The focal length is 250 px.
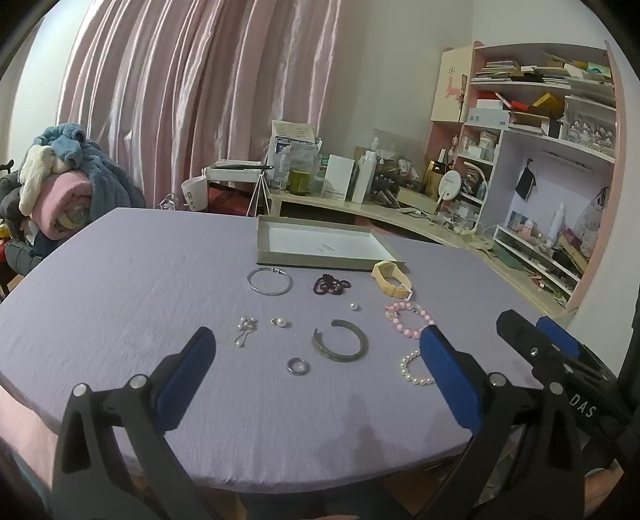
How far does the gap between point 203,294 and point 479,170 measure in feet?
3.761

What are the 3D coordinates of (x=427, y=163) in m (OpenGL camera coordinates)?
(0.655, 0.594, -1.311)

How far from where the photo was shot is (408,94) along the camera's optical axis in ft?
3.739

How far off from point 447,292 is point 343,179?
27.42 inches

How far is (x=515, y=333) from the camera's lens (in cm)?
10.6

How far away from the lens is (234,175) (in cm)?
79.3

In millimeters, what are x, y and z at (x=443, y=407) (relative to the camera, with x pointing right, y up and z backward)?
(140, -165, -217)

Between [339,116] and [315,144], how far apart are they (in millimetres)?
304

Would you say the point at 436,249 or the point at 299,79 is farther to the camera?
the point at 299,79

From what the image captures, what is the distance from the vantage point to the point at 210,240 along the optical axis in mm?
464

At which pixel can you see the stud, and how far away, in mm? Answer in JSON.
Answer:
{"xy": [280, 322], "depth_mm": 298}

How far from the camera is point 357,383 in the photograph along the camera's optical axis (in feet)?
0.789

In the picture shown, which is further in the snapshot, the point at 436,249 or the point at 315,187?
the point at 315,187

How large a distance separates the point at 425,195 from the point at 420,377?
129.7 centimetres

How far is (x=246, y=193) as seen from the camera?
102.4 cm

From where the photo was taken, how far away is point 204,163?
3.536 feet

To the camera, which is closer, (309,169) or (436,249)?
(436,249)

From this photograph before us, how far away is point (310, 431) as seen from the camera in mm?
182

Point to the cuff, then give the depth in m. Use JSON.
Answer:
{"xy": [340, 341], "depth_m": 0.295}
